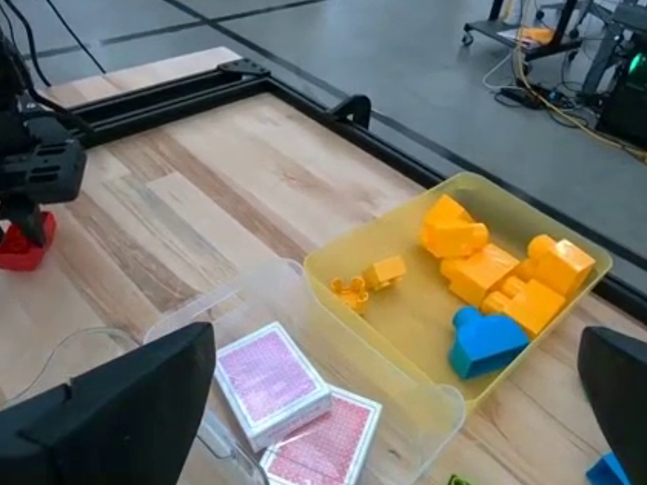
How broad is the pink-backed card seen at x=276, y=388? 6.4 centimetres
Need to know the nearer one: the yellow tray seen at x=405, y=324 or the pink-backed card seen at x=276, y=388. the pink-backed card
